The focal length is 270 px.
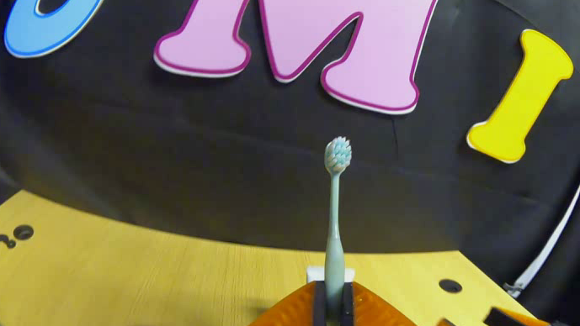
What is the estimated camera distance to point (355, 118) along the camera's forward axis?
36.1 cm

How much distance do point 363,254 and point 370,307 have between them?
424mm

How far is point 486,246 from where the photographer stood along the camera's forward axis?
0.506 metres

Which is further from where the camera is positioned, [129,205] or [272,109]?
[129,205]

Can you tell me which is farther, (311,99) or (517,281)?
(517,281)

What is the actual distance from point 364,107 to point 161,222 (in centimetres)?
40.6

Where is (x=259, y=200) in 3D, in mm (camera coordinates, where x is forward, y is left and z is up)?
(423, 49, -67)

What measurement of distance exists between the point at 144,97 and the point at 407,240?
537 mm

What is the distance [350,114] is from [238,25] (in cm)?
20.1

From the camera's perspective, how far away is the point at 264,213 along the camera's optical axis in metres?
0.439

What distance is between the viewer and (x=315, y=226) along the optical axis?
45.6cm

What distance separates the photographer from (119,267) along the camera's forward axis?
340 millimetres

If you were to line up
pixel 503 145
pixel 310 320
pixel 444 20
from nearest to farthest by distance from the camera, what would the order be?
pixel 310 320 < pixel 444 20 < pixel 503 145

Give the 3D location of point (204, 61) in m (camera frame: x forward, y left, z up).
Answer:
(0.299, 0.109, 0.139)

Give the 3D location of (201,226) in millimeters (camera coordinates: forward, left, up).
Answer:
(448, 159, -125)

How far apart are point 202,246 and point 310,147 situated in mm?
286

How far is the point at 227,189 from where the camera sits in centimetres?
40.7

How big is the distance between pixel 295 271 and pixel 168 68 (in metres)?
0.406

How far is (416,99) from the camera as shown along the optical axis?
1.145ft

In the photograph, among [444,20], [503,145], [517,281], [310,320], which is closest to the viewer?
[310,320]

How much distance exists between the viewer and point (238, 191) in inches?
16.16

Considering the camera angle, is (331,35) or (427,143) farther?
(427,143)

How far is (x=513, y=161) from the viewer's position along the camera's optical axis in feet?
1.303
